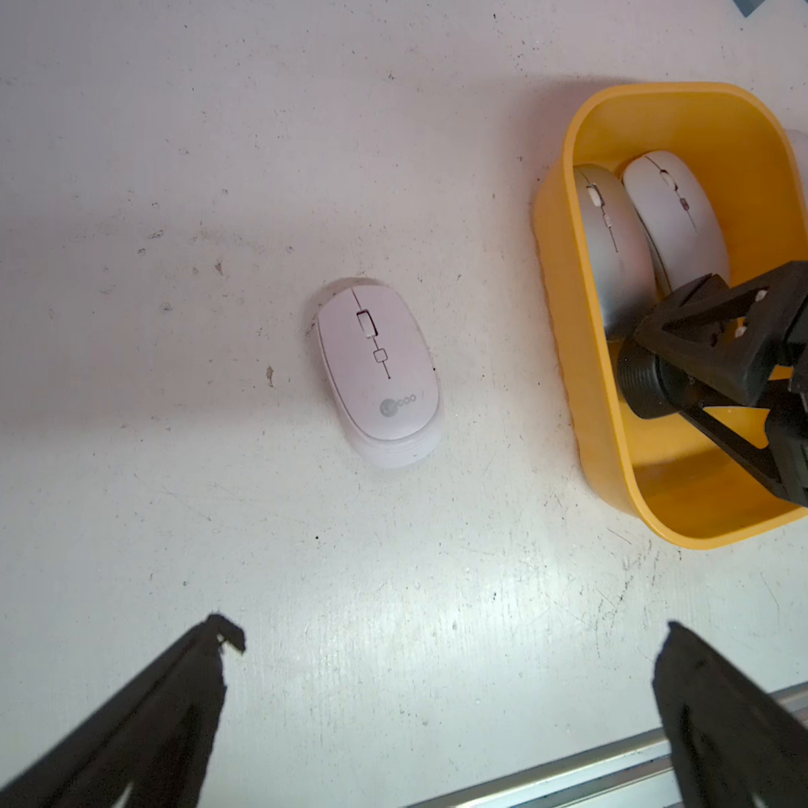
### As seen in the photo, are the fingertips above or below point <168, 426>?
below

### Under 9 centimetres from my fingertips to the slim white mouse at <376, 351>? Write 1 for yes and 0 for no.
0

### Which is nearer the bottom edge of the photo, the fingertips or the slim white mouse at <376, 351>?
the fingertips

